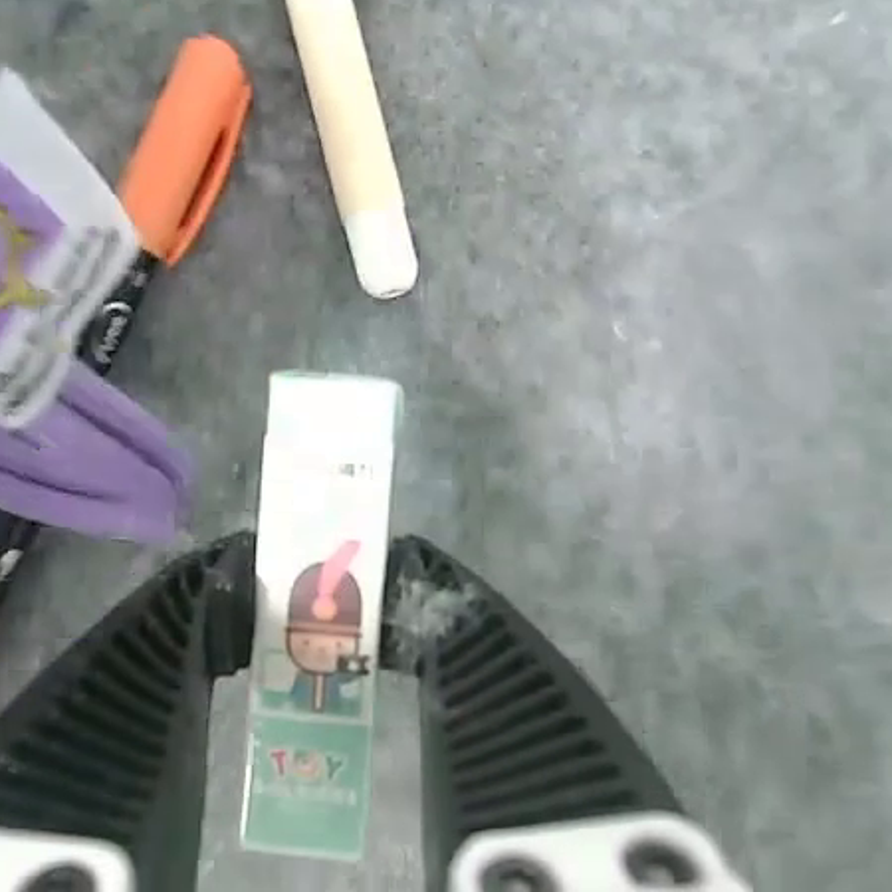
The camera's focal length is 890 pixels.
which nearer the small eraser vs the orange marker	The small eraser
the small eraser length	6.8 centimetres
width (the small eraser)	1.7 centimetres
Euclidean the small eraser near (328,464)–the orange marker near (169,161)	7.4 centimetres
